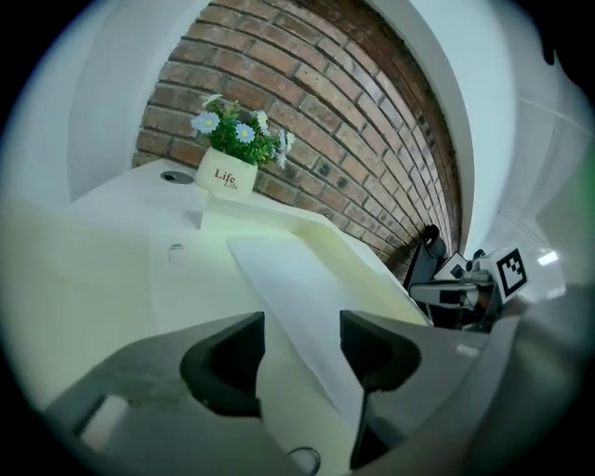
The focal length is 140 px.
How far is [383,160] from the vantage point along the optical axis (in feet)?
1.322

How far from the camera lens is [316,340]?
12.3 cm

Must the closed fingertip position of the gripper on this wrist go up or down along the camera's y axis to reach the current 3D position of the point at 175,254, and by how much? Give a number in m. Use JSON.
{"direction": "up", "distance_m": 0.040}

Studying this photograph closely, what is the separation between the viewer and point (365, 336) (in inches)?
2.61

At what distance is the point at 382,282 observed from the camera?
0.623 ft

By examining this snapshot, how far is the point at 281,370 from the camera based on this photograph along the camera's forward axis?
8.5 centimetres

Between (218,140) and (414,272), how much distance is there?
97.4 cm

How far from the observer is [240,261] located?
15.4 centimetres

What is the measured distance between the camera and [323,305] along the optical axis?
0.169 meters

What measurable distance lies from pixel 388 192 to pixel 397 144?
0.186m

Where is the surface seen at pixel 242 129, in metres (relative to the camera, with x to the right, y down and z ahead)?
(-0.091, -0.174, 0.178)

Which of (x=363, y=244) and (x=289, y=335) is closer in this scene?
(x=289, y=335)

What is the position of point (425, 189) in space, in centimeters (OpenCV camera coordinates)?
(61.8, -25.4, 53.5)

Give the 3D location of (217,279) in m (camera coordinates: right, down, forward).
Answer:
(-0.079, 0.037, 0.120)

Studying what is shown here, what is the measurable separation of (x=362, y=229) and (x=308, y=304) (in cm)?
50.2

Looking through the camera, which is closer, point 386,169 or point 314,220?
point 314,220

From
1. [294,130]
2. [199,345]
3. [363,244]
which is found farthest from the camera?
[363,244]

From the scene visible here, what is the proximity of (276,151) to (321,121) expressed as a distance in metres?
0.173

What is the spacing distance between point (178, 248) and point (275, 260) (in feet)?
0.386

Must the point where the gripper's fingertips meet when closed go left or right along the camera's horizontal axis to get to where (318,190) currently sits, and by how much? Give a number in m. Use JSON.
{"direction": "right", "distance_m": 0.048}

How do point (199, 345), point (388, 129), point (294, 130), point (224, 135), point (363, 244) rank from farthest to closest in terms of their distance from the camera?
point (363, 244) > point (388, 129) > point (294, 130) > point (224, 135) > point (199, 345)

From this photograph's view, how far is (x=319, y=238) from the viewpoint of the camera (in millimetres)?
256

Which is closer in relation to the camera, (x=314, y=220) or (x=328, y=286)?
(x=328, y=286)

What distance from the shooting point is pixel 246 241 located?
0.188m

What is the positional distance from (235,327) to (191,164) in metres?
0.385

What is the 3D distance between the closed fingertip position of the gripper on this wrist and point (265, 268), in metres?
0.080

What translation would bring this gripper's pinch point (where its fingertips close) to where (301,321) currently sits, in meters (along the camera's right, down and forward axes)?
(-0.006, 0.031, 0.024)
